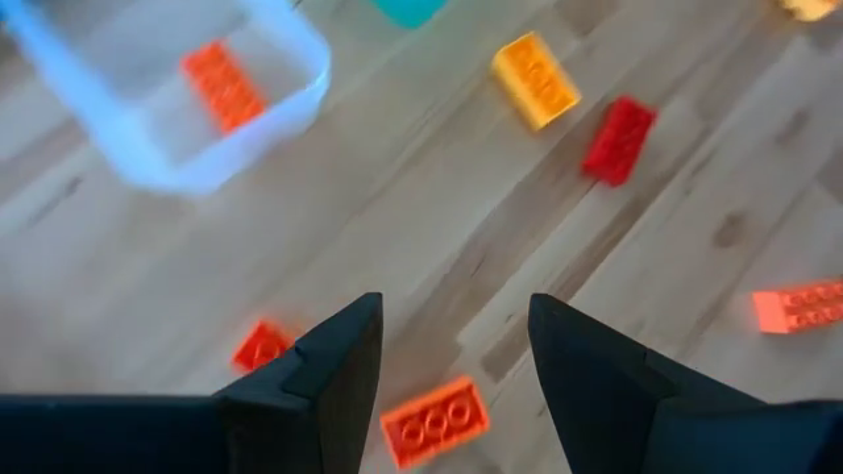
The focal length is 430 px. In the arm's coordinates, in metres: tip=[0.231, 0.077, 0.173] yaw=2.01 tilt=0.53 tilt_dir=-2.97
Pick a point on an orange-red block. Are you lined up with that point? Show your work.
Orange-red block: pixel (435, 424)
Spot straight below the gripper: (397, 313)
Error right in the picture ≈ 0.023 m
Error up in the picture ≈ -0.071 m
Picture right, in the arm's axes = (cos(yaw), sin(yaw)) = (cos(2.01), sin(2.01)) = (-0.425, 0.905)
Picture up, in the arm's axes = (-sin(yaw), cos(yaw)) = (-0.905, -0.425)
Move = error right × picture right + error up × picture up = 0.023 × (-0.425, 0.905) + (-0.071) × (-0.905, -0.425) = (0.054, 0.051) m
New position = tip + move = (0.231, 0.077) + (0.054, 0.051) = (0.285, 0.128) m
Length of the move = √(0.054² + 0.051²) = 0.074 m
Lined up (within 0.02 m)? 0.074 ≥ 0.02, so no
